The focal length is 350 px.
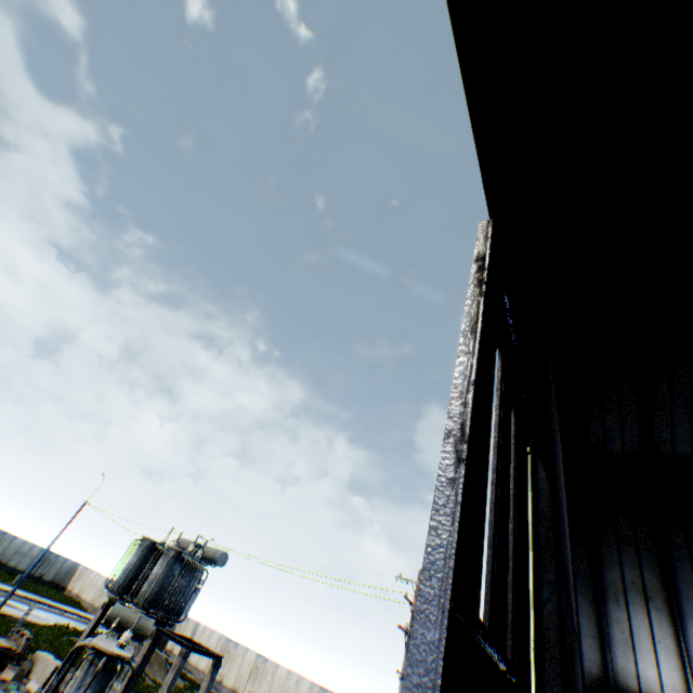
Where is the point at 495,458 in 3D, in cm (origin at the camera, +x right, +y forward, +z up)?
(204, 474, -153)

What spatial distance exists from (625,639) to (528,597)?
545 centimetres

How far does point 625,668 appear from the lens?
808 cm

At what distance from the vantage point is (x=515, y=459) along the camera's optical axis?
617cm

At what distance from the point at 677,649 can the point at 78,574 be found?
63812 millimetres

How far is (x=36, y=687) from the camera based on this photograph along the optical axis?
14852 millimetres

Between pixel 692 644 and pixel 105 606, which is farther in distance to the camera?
pixel 105 606

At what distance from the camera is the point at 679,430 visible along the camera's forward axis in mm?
9031

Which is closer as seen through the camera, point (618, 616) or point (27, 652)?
point (618, 616)

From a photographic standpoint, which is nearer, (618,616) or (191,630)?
(618,616)

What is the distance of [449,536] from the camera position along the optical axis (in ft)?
8.34

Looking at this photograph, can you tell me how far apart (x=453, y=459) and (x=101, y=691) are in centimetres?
1577

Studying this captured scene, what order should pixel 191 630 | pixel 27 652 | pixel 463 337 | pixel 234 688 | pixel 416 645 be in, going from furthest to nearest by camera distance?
pixel 191 630
pixel 234 688
pixel 27 652
pixel 463 337
pixel 416 645

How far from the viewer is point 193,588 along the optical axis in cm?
1880

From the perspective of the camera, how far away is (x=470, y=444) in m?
3.38

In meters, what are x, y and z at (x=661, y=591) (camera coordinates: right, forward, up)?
(7.68, 8.46, -5.99)

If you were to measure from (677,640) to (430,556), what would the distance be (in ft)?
33.7

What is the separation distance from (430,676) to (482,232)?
18.0ft

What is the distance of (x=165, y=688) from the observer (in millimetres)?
13555

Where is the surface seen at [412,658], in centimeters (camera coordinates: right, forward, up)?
(40, 213, -192)

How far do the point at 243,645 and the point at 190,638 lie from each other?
789 inches

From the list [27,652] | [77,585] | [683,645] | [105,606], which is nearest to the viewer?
[683,645]

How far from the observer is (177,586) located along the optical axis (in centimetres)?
1797
